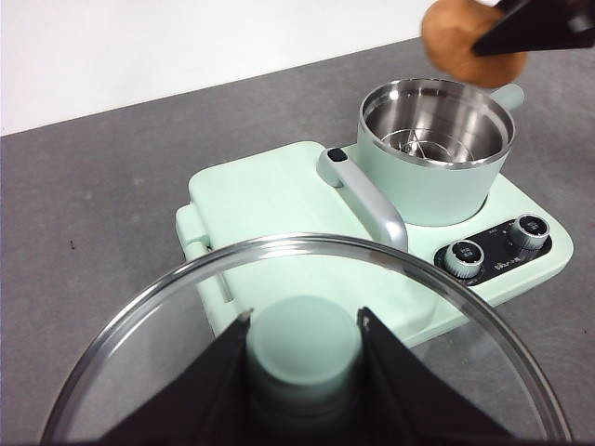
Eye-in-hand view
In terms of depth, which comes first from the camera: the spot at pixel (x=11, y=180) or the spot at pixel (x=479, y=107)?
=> spot at pixel (x=479, y=107)
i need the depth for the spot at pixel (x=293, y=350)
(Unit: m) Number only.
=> 0.102
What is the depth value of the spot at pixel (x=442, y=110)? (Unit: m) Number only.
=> 0.492
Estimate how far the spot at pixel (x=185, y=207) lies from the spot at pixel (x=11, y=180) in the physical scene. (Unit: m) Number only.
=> 0.311
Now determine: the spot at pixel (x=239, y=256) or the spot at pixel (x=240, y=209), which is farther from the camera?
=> spot at pixel (x=240, y=209)
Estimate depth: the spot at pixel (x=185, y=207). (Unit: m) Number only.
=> 0.436
